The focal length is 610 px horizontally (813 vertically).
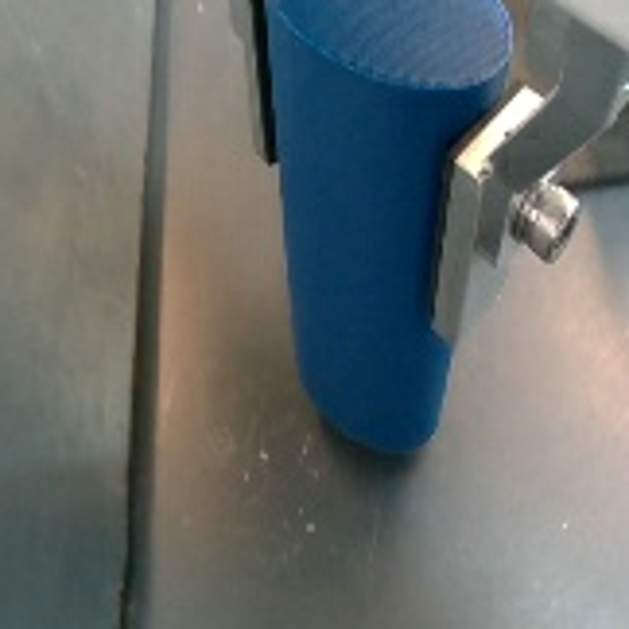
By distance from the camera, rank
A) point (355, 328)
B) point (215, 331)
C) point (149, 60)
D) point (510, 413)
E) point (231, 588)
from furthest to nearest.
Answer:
1. point (149, 60)
2. point (215, 331)
3. point (510, 413)
4. point (231, 588)
5. point (355, 328)

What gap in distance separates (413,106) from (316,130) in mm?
22

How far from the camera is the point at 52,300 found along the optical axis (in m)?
0.192

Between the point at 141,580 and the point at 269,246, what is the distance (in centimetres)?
10.5

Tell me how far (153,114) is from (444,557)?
0.198 metres

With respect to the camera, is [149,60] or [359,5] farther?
[149,60]

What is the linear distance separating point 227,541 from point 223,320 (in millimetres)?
65

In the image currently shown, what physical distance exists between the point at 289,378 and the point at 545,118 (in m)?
0.126

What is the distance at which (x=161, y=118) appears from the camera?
0.282m

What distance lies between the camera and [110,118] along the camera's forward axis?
247mm

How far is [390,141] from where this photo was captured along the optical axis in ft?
0.404

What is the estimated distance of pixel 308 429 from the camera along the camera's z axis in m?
0.202

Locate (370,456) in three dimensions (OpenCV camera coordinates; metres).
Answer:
(0.018, 0.035, 0.196)

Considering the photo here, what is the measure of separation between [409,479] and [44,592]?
0.347ft

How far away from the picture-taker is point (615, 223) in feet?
0.779

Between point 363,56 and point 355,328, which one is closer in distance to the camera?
point 363,56

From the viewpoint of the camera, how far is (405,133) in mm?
122

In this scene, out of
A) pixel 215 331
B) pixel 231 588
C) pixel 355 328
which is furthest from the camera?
pixel 215 331

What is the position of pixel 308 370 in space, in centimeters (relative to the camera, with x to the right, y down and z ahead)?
(-0.2, 1.3, 18.2)

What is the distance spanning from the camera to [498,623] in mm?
169

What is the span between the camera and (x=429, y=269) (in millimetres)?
145

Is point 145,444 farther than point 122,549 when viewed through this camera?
Yes

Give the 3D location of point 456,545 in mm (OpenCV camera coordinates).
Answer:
(43, 52, 180)
